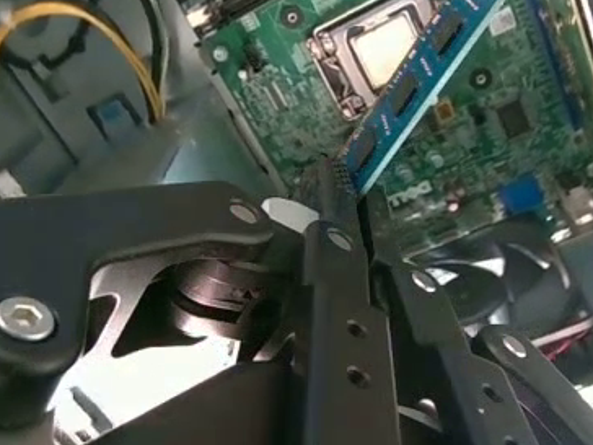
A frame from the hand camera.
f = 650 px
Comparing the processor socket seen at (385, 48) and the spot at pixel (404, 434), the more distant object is the processor socket seen at (385, 48).
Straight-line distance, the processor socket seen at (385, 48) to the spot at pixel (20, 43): 0.201 meters.
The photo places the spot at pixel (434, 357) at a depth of 0.101 meters.
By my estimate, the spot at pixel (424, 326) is 0.111 meters from the camera.
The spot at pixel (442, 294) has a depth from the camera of 0.126 meters.
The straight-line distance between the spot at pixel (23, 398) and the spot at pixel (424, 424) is 0.054 meters.
